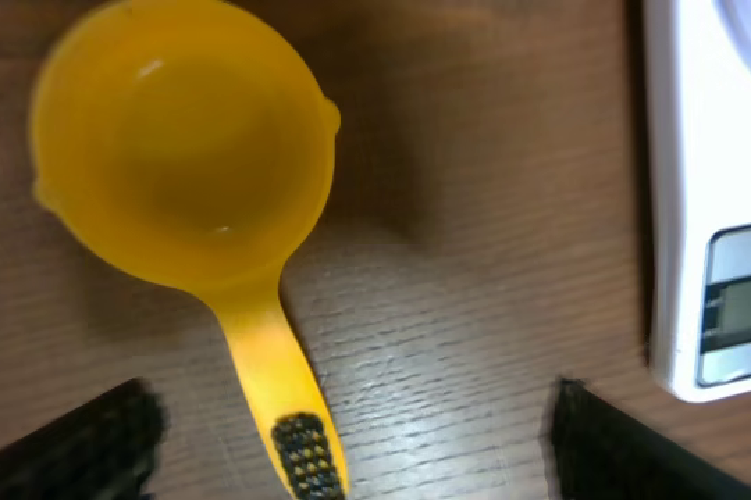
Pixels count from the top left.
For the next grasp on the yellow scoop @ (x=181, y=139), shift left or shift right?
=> Left.
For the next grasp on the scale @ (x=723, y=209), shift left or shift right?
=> Right.
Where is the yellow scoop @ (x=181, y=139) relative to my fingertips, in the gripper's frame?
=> Left by 0.047 m / up by 0.045 m / forward by 0.053 m.
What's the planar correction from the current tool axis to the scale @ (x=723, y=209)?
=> Right by 0.109 m / up by 0.025 m.
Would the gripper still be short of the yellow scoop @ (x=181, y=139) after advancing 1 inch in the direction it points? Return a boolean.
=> True
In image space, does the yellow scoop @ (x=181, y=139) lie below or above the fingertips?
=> Above.
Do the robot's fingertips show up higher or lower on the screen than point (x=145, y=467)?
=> Higher.
